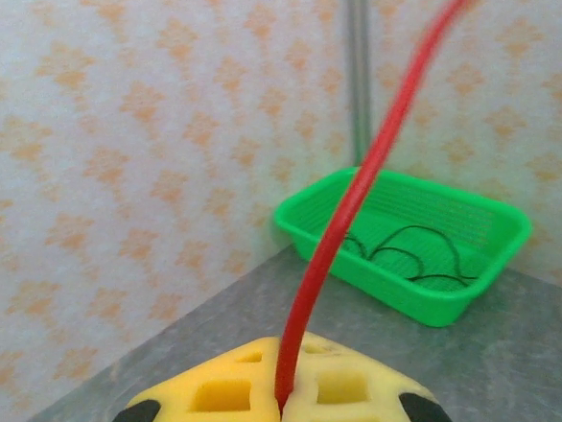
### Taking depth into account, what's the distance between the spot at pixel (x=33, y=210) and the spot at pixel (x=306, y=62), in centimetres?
Approximately 47.4 centimetres.

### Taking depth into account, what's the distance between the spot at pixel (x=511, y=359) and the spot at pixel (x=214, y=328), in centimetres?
Approximately 42.1 centimetres.

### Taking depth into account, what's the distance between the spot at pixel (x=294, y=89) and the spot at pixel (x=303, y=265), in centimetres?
Approximately 31.5 centimetres.

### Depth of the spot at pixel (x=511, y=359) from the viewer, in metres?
Approximately 0.478 metres.

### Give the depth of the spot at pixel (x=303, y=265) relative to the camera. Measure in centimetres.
Approximately 70.1 centimetres.

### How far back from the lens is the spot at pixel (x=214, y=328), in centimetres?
Approximately 59.8 centimetres.

